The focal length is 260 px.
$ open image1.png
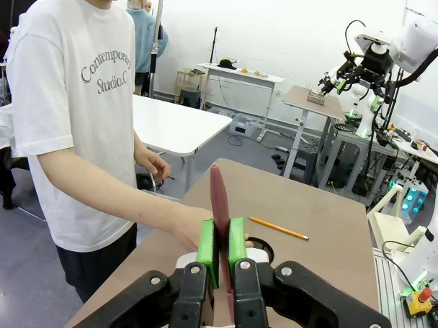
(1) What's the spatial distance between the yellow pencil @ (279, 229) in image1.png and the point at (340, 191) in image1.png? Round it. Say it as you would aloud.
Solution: two hundred five centimetres
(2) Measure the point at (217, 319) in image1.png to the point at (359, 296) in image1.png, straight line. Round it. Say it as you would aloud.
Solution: thirty-five centimetres
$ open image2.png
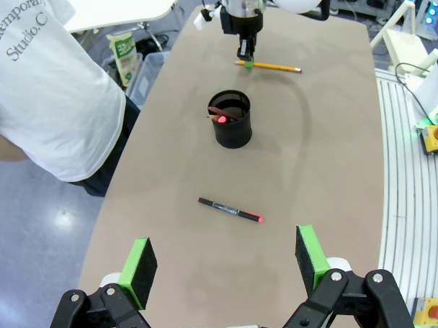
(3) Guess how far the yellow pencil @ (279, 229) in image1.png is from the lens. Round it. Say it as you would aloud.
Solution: seventy centimetres
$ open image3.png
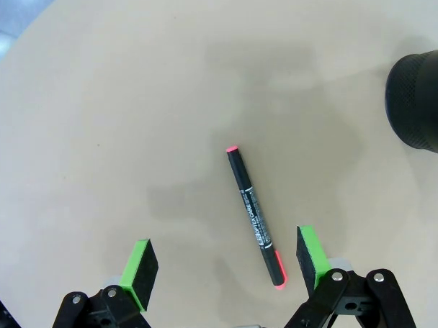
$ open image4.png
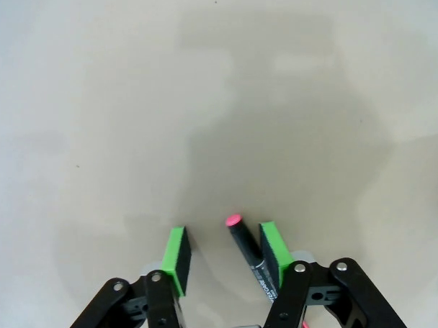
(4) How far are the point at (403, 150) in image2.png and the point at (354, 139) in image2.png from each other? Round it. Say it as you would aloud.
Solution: twenty-six centimetres
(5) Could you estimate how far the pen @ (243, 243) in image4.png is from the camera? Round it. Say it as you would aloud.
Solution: fifteen centimetres
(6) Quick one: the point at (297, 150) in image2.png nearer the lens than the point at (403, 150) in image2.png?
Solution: yes
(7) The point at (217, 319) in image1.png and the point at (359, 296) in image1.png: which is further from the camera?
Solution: the point at (359, 296) in image1.png
